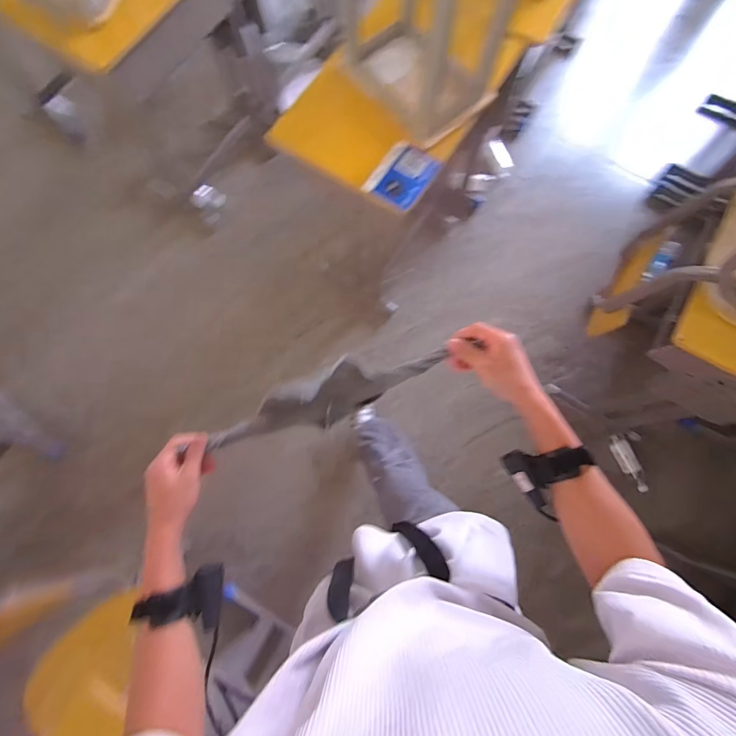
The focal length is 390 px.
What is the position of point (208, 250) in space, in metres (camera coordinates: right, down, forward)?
(-0.696, -0.514, 1.699)

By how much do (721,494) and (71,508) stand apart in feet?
7.789

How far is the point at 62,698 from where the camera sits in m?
1.048

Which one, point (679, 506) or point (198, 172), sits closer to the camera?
point (679, 506)

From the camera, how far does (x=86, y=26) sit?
1.112 m

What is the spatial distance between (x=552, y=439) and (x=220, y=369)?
4.734 ft

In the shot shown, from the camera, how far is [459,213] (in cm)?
164.3

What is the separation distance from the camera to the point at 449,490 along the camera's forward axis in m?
1.491

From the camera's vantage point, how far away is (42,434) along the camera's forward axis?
1.421 meters

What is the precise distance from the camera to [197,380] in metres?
1.621

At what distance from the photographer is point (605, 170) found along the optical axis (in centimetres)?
173.3

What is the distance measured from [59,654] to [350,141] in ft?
5.220

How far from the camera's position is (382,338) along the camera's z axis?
1.587 meters

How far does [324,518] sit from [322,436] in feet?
1.001

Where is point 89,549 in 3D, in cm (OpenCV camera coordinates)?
(-112.4, 73.4, 157.6)

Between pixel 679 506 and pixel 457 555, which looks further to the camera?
pixel 679 506

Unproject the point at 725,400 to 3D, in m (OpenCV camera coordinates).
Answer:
(0.864, 0.077, 0.941)

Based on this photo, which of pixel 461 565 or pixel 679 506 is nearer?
pixel 461 565

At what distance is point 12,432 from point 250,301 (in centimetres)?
94.3

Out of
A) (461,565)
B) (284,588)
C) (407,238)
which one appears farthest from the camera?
(407,238)

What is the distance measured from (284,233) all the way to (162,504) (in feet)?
5.015

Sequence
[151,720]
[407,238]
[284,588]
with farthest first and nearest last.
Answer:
[407,238] → [284,588] → [151,720]

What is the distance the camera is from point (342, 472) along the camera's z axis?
4.963ft
